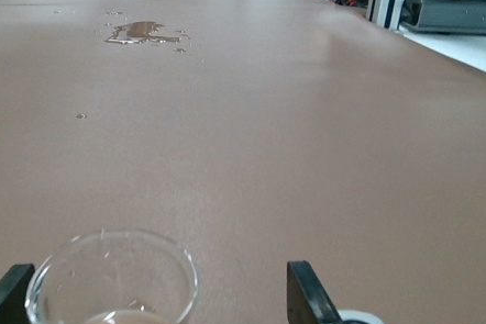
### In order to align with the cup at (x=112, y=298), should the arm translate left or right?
The cup at (x=112, y=298)? left.

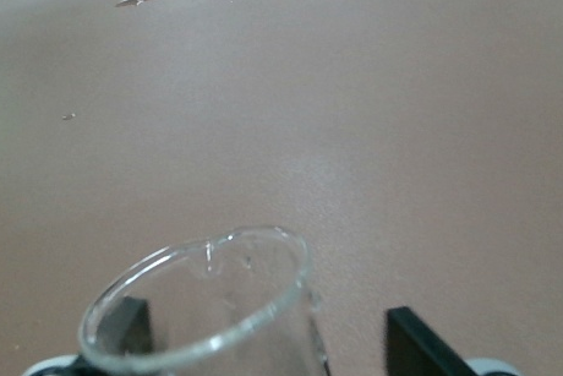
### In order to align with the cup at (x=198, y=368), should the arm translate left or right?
The cup at (x=198, y=368)? left.

